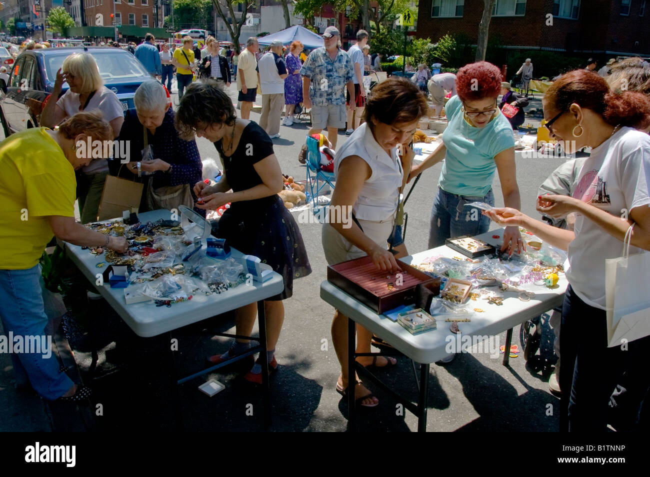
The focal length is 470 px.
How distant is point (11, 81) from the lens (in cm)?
851

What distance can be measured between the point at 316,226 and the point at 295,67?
6.64 metres

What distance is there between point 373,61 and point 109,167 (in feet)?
74.3

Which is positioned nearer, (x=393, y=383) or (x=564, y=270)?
(x=564, y=270)

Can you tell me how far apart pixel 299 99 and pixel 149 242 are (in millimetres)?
9040

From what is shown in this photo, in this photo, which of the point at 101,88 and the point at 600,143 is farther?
the point at 101,88

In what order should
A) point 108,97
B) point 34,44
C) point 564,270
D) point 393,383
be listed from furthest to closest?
point 34,44, point 108,97, point 393,383, point 564,270

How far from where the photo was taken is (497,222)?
7.55ft

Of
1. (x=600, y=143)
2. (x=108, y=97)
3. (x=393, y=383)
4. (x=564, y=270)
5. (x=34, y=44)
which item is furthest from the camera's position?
(x=34, y=44)

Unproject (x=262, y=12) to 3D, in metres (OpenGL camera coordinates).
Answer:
(-6.38, 23.19, -48.56)

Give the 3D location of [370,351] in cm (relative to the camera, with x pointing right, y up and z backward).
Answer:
(30, -75, -316)

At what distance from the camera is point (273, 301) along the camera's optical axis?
288 cm

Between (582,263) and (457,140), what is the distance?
4.05 feet

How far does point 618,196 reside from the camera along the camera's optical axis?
5.69 feet

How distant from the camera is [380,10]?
41.1 m

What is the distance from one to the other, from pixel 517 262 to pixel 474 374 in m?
0.92

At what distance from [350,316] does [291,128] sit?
31.0 ft

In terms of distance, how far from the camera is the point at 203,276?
2377 millimetres

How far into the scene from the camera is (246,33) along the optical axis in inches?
2039

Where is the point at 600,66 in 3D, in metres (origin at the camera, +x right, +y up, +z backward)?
(12.91, 8.04, -22.19)

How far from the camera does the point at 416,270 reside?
2.27m

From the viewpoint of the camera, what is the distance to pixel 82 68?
13.2 ft

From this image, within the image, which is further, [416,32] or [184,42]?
[416,32]
